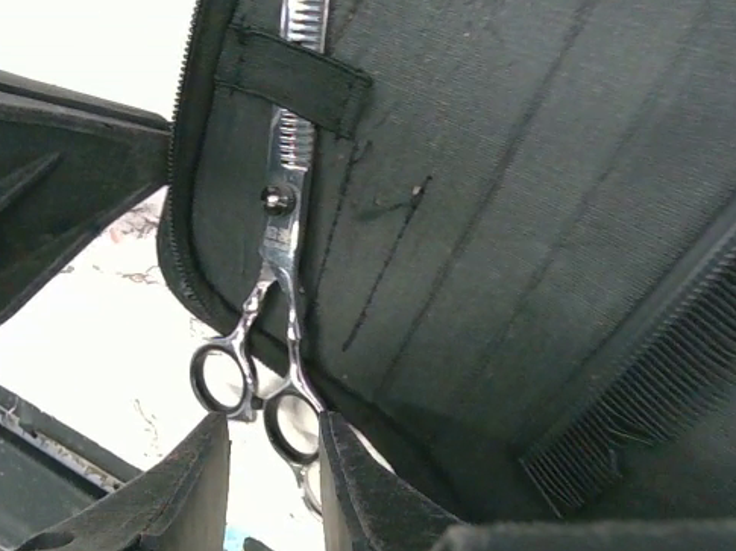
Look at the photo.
Ignoring sideways offset, the strap is ahead of the fingertips along the tool axis by 7.5 centimeters.
The separation between the fingertips and the black comb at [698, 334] measures 9.6 centimeters.
To be in line with the plain scissors, the fingertips should slide 0.1 centimeters to the right.
From where the picture was taken, the plain scissors are about 16.9 centimeters away.
I need to move sideways to line up with the strap, and the move is 0.2 centimeters to the left.
